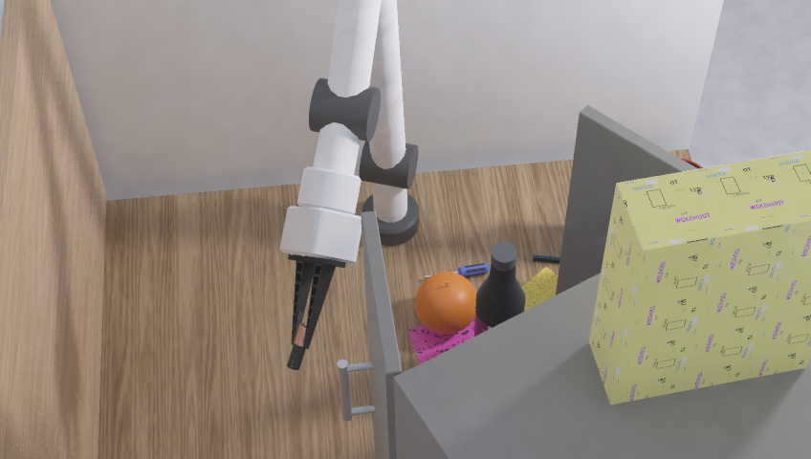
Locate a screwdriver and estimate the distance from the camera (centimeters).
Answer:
(471, 270), 185.8 centimeters

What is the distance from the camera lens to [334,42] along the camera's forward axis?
148.2cm

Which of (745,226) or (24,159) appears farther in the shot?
(24,159)

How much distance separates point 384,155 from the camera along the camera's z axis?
176.5 centimetres

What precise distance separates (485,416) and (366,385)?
64.3cm

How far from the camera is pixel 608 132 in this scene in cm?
132.9

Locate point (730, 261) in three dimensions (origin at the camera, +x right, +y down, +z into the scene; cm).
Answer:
(23.6, 2.3, 100.6)

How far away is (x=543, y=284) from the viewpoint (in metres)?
1.824

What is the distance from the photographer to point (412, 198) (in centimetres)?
191.0

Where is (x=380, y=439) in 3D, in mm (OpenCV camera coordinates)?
(-26, 218, 1437)

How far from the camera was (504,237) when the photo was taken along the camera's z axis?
6.264 ft

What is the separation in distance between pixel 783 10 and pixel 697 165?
1.628m

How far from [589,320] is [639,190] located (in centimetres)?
21.7

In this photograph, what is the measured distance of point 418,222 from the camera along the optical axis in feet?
6.246

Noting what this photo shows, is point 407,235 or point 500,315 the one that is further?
point 407,235

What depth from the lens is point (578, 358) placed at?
3.837ft

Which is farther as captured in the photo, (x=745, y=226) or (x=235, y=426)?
(x=235, y=426)

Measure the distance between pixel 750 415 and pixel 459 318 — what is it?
0.666 m
